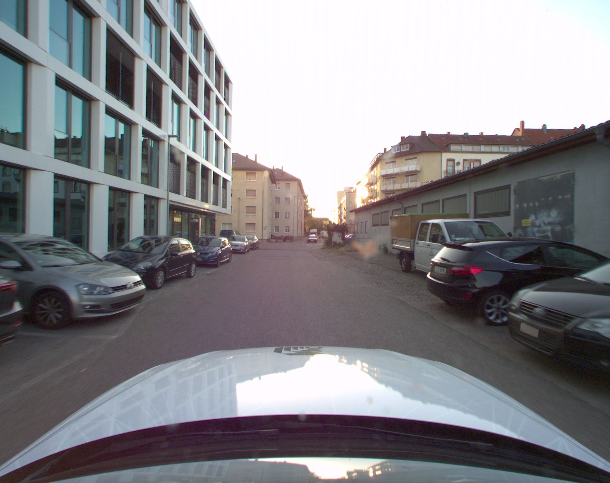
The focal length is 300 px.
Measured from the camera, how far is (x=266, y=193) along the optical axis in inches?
1921

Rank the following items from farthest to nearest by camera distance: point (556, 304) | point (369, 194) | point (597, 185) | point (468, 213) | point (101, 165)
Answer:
point (369, 194)
point (101, 165)
point (468, 213)
point (597, 185)
point (556, 304)

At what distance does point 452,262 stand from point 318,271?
719cm

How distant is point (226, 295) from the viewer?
7560 millimetres

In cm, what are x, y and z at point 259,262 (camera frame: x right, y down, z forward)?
(-258, 116, 1667)

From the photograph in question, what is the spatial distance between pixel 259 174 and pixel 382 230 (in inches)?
1211

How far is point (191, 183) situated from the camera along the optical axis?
21.7 meters

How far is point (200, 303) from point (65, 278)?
261cm

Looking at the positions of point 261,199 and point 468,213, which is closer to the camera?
point 468,213

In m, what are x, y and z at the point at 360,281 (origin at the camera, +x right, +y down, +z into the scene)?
(1.79, 1.27, 9.81)

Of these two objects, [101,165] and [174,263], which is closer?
[174,263]

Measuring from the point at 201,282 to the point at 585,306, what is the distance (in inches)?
360

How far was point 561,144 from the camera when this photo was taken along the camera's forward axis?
311 inches

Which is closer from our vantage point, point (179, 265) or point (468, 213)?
point (179, 265)

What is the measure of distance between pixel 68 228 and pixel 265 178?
3905 cm

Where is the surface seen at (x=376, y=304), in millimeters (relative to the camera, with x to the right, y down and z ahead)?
(1526, 1345, 6575)

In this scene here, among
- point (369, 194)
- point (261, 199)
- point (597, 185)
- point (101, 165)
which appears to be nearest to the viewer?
point (597, 185)

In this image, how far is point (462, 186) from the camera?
1273 centimetres

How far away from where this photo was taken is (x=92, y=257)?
20.5 ft

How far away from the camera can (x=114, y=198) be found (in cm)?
1353

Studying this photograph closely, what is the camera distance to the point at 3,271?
11.7 ft

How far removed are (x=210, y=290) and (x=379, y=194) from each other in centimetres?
5145

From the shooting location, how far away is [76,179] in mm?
10839
